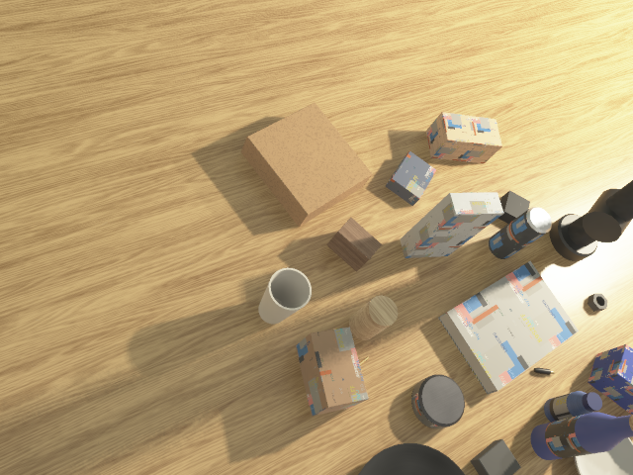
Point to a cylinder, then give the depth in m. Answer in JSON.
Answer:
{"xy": [373, 318], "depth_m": 0.989}

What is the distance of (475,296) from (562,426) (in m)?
0.257

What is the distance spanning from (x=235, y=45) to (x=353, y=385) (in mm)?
706

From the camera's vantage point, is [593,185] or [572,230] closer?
[572,230]

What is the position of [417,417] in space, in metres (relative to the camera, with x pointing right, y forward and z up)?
(0.167, 1.031, -0.296)

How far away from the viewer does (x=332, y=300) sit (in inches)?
42.41

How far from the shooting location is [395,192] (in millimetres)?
1210

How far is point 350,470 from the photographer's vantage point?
38.12 inches

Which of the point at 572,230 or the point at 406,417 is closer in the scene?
the point at 406,417

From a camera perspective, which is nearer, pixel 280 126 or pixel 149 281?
pixel 149 281

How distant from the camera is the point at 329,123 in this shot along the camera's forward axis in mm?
1164

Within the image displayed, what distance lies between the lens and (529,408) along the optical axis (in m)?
1.114

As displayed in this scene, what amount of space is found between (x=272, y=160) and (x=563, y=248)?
2.037ft

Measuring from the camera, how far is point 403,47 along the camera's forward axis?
54.47 inches

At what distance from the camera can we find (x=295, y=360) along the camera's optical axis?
3.319 ft

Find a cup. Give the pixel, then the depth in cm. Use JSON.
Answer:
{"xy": [286, 293], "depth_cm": 101.7}

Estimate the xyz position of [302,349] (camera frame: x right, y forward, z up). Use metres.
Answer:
(-0.023, 0.993, -0.178)

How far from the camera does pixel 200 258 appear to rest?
1.031m

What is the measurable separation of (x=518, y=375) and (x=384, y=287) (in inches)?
11.01
